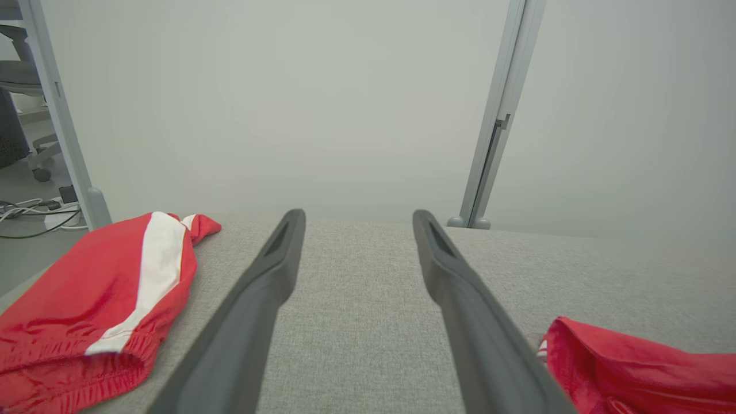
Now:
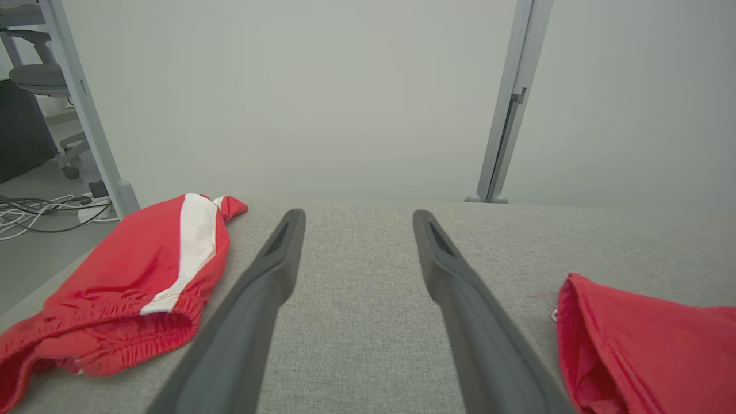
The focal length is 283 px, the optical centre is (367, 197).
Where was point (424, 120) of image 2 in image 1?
[410, 141]
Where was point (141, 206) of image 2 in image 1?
[111, 216]
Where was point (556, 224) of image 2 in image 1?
[538, 255]
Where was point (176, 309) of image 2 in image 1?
[126, 349]
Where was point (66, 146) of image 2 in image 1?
[39, 146]
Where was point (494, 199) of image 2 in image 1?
[477, 222]
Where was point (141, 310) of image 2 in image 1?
[87, 350]
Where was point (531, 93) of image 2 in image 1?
[514, 119]
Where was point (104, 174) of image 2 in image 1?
[75, 180]
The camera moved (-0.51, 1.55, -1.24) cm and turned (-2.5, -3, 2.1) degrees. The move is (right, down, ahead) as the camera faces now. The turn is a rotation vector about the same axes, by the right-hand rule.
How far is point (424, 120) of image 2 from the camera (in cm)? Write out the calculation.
In image 1: (410, 141)
Lens distortion: small
With the camera's turn undone = (410, 141) rotated by (2.5, 3, -2.1) degrees = (423, 126)
Disparity in y = 126 - 120 = 6 px, too small to triangulate
Depth by eye ~ 64.9 cm
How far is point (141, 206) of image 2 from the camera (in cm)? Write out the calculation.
In image 1: (111, 216)
Lens distortion: too large to triangulate
Depth by eye ~ 80.5 cm
